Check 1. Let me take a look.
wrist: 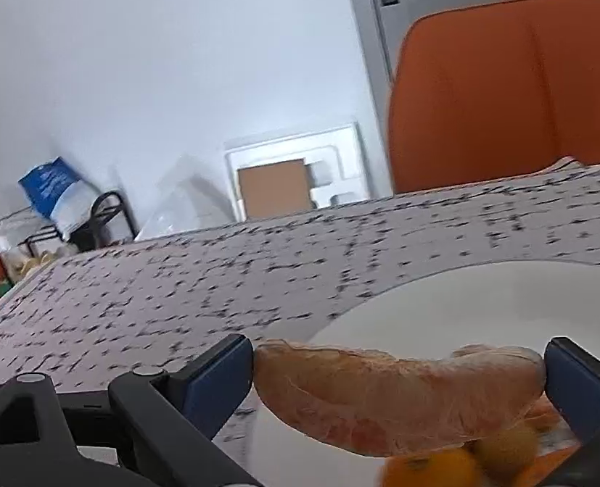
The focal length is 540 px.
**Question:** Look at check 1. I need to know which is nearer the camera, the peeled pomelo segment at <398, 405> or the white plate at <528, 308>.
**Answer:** In the depth comparison of the peeled pomelo segment at <398, 405> and the white plate at <528, 308>, the closer one is the peeled pomelo segment.

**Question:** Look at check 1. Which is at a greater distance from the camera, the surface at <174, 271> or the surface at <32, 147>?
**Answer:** As for the surface at <174, 271> and the surface at <32, 147>, the farther away is the surface at <32, 147>.

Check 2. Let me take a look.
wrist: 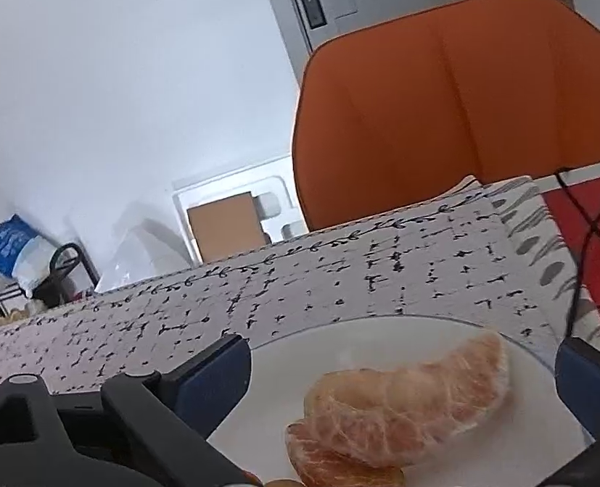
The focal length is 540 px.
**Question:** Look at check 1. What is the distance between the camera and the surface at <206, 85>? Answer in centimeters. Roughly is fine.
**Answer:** From where the picture was taken, the surface at <206, 85> is about 174 centimetres away.

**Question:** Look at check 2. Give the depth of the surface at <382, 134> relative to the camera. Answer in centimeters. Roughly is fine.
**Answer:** Measured from the camera, the surface at <382, 134> is 67 centimetres away.

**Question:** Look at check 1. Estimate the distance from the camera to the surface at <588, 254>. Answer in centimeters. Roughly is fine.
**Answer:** From the lens, the surface at <588, 254> is about 32 centimetres away.

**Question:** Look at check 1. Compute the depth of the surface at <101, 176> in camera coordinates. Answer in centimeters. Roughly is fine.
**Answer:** The surface at <101, 176> lies at roughly 198 centimetres from the camera.

